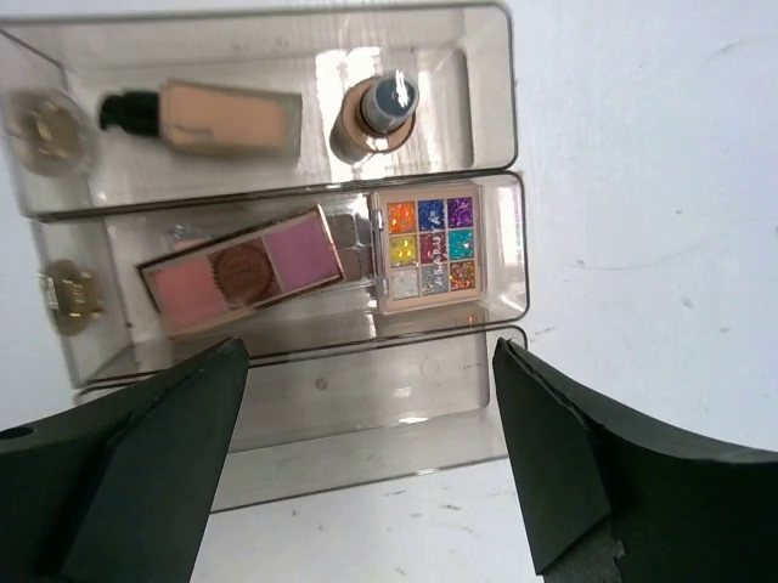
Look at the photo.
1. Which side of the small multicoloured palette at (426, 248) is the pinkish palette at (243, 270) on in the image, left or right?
left
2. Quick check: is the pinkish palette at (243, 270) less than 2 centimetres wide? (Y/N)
N
